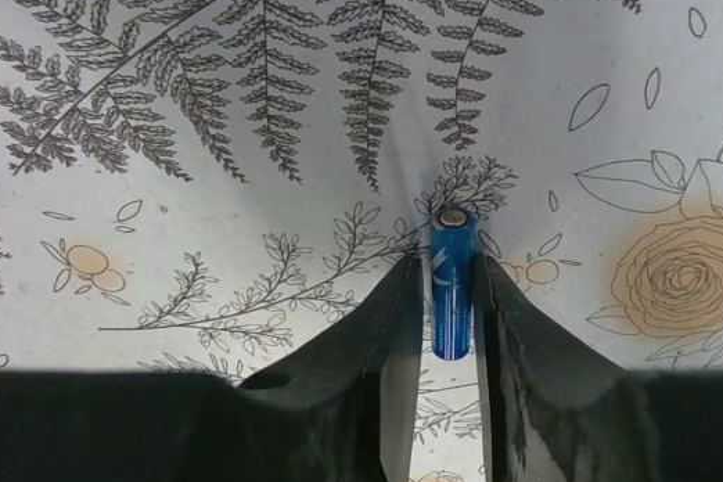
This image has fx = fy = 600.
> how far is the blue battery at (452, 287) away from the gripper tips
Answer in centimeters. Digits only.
0.5
